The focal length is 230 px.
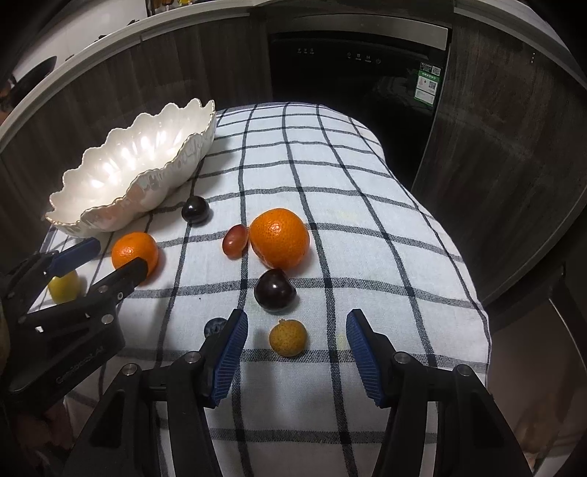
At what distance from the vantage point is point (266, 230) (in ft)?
0.481

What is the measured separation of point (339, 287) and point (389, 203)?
102 mm

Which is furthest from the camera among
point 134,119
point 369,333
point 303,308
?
point 134,119

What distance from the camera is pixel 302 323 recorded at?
14.5 centimetres

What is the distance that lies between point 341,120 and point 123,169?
383mm

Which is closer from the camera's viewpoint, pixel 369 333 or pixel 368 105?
pixel 369 333

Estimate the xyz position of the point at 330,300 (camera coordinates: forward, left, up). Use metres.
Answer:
(0.152, -0.023, -0.032)

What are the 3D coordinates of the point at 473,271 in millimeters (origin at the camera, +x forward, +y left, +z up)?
(407, -412, -43)

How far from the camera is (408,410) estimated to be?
0.049 m

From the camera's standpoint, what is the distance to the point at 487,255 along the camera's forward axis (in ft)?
1.168

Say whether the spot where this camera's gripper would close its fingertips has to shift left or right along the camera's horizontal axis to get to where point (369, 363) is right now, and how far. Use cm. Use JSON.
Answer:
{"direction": "right", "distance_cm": 2.8}

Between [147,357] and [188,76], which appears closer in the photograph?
[147,357]

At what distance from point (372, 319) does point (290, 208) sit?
0.122 meters

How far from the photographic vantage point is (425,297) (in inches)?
5.56

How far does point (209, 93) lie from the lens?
22.86 inches

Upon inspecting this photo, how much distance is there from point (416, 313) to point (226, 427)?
0.475 ft

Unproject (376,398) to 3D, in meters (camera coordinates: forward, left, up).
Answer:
(0.066, -0.029, -0.052)

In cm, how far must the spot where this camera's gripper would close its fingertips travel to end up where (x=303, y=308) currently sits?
2.2

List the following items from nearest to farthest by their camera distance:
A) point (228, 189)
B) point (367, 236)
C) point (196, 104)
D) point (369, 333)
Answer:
point (369, 333) < point (367, 236) < point (228, 189) < point (196, 104)

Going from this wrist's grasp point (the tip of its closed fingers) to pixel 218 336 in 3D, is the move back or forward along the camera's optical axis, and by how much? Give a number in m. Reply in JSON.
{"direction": "back", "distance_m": 0.039}

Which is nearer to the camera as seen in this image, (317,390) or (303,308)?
(317,390)

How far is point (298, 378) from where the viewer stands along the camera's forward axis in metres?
0.122

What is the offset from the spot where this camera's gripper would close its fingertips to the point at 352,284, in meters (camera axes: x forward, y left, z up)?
(0.028, -0.039, 0.014)

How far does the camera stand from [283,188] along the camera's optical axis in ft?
0.738

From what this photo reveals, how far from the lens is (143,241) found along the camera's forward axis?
0.523 feet

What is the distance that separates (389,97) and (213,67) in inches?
22.12

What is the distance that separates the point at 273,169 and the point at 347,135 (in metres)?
0.129
